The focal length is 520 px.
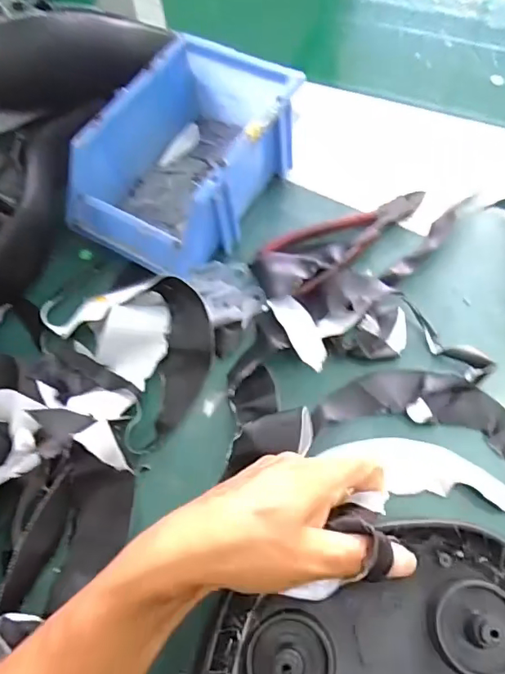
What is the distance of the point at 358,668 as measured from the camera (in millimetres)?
247

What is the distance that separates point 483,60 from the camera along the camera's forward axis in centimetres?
51.3

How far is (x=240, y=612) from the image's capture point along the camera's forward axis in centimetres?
25.9

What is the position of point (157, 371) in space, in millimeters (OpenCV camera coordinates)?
(-68, 25, 370)

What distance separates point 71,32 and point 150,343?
23.6cm

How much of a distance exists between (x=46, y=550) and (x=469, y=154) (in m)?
0.437

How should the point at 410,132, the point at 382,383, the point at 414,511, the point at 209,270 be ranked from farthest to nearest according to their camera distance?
the point at 410,132, the point at 209,270, the point at 382,383, the point at 414,511

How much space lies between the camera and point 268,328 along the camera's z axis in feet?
1.199

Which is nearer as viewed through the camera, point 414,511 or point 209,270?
point 414,511

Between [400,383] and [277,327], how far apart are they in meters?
0.092

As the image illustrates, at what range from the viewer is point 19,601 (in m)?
0.308

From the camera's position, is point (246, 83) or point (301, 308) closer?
point (301, 308)

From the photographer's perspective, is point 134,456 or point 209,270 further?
point 209,270

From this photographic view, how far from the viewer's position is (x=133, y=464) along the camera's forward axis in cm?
33.7

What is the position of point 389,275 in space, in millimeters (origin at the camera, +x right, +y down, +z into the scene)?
(103, -46, 391)

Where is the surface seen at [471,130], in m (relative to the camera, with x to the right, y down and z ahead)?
(0.190, -0.179, 0.450)

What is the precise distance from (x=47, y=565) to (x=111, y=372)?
129mm

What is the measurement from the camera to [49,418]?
12.89 inches

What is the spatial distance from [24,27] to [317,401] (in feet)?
1.098

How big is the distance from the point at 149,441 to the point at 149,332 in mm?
75

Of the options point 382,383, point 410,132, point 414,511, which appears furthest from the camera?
point 410,132

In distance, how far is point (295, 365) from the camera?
1.191ft

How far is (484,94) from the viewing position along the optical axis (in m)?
0.507
